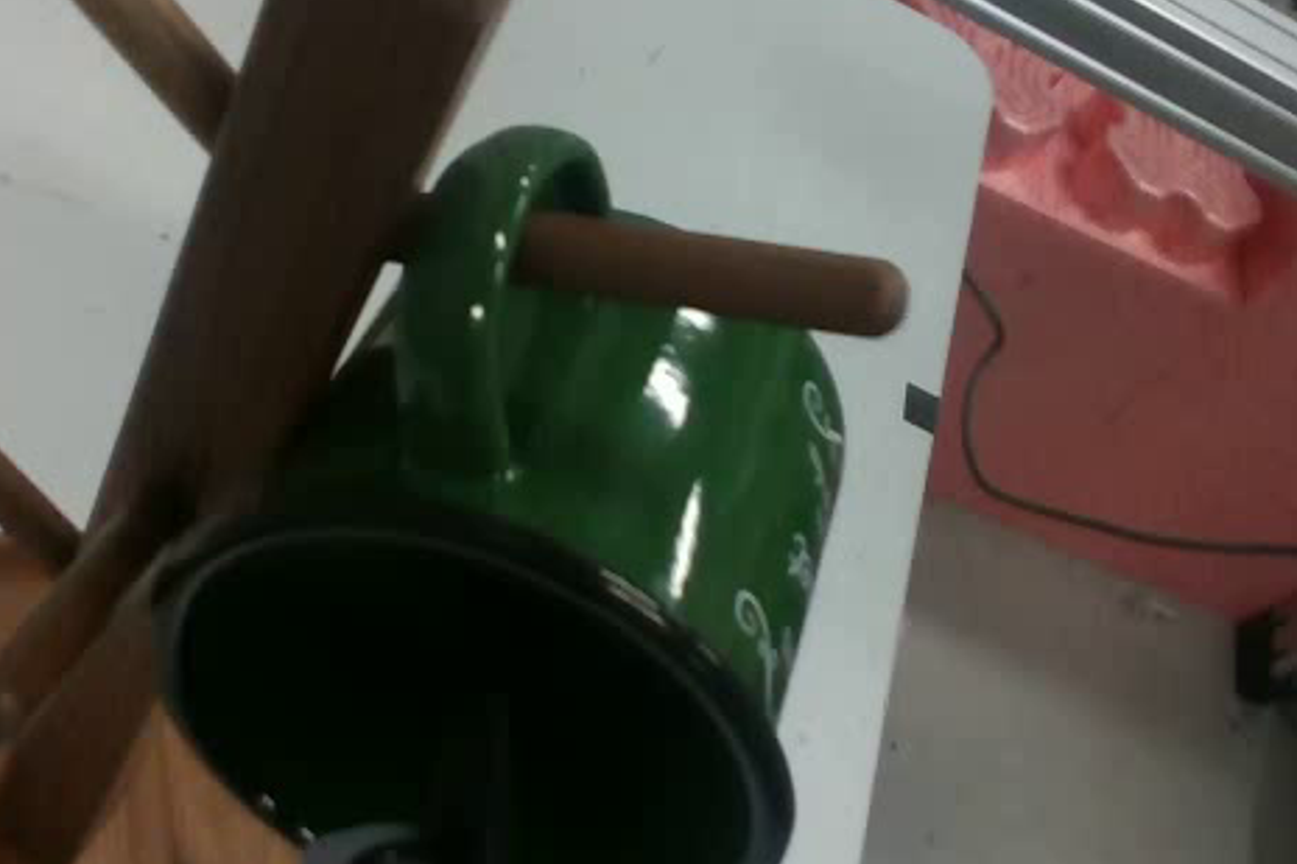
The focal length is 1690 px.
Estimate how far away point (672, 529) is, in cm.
21.5
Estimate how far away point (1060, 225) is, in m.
1.101
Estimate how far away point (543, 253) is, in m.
0.210
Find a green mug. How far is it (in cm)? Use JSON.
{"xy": [538, 524], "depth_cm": 20.7}
